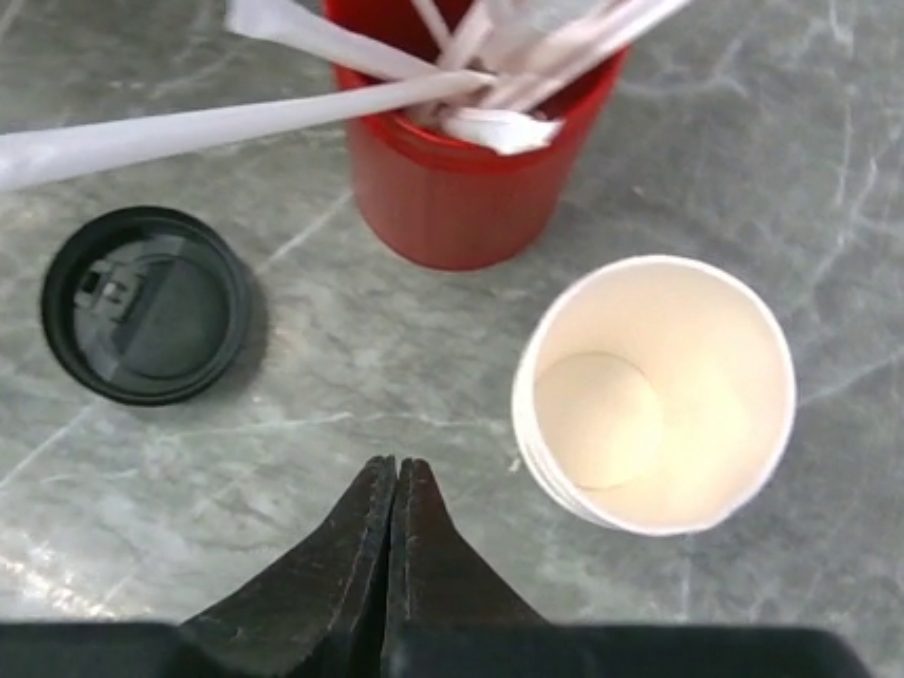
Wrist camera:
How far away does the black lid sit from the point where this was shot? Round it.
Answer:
0.39 m.
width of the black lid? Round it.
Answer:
0.09 m.
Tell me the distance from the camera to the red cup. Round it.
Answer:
0.32 m.
